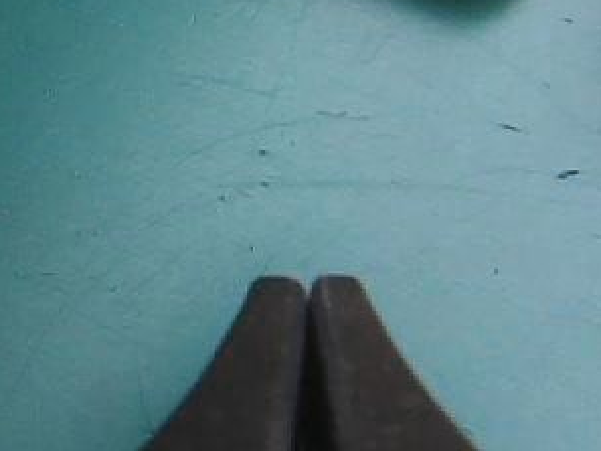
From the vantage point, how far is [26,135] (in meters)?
0.257

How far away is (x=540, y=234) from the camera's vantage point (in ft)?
0.857

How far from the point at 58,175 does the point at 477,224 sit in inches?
4.37

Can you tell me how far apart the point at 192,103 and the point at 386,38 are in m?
0.056

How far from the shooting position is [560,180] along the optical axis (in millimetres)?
263

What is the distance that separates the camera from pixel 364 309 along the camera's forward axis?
0.111 metres

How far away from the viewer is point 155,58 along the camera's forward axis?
0.261 m

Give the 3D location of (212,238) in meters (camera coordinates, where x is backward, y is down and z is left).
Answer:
(-0.257, 0.003, 0.023)

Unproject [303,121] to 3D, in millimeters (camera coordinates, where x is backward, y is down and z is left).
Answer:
(-261, -28, -1)

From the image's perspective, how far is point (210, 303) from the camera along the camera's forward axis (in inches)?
10.06

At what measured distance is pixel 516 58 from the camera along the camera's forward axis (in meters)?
0.265

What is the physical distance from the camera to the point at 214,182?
25.9 centimetres

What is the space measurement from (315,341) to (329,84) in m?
0.167

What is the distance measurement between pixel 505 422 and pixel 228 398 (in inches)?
7.00

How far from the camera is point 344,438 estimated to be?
8.6 cm

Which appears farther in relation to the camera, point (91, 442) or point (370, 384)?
point (91, 442)

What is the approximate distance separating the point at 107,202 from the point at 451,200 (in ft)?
0.297

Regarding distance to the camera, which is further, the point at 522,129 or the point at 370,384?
the point at 522,129

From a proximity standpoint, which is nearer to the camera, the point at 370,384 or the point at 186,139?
the point at 370,384

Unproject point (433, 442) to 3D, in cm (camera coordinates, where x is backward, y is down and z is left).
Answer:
(-8.6, 1.8, -1.1)
